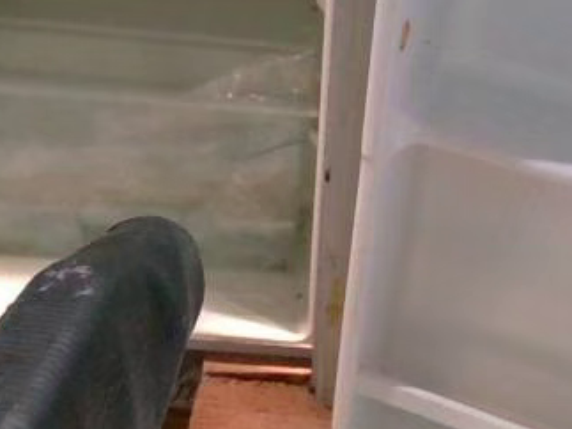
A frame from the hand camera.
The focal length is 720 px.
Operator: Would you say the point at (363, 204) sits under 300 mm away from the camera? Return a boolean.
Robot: false
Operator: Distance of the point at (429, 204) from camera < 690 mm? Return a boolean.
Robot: true
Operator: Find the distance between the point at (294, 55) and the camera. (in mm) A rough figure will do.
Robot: 625
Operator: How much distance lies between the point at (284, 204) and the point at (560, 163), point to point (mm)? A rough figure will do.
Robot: 400
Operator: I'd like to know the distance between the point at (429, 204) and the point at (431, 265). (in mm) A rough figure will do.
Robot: 64
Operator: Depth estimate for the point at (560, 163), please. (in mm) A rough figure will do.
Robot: 351
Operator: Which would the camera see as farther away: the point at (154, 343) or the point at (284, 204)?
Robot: point at (284, 204)
